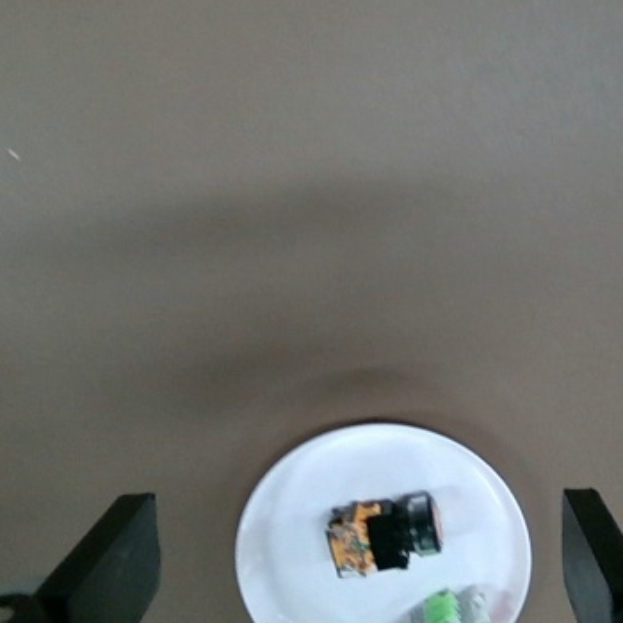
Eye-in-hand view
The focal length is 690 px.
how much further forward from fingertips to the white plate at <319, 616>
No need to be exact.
27 centimeters
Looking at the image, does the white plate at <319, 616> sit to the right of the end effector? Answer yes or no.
no
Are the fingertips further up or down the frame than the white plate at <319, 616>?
up
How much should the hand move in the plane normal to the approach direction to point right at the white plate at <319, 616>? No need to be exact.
4 centimeters left, 21 centimeters down
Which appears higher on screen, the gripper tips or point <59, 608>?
the gripper tips
